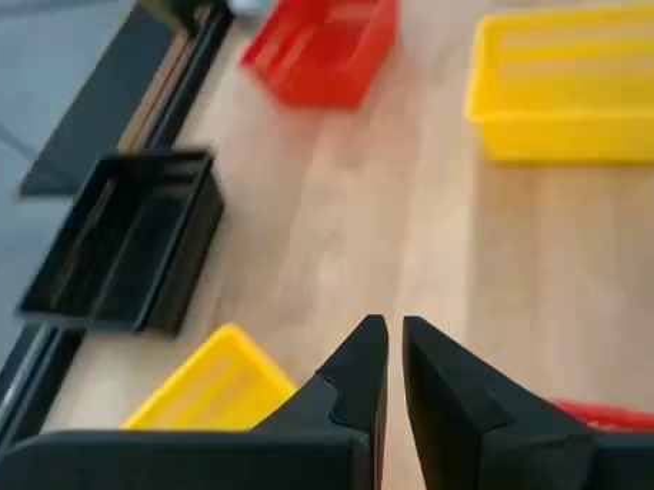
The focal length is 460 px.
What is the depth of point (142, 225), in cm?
41.3
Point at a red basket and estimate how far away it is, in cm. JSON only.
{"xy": [316, 52], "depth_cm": 48.5}
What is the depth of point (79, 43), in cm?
250.1
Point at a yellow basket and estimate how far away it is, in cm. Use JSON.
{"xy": [599, 86], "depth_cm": 36.4}
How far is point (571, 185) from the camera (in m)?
0.33
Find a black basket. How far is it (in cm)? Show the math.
Pixel: (116, 277)
Opposite edges: (68, 217), (202, 265)
Span in the image = sqrt((202 - 68)**2 + (265 - 217)**2) = 142 px
Actual span ~ 11.3 cm
Distance from the camera = focal length * actual span / span in the image = 460 * 11.3 / 142 = 36.6 cm
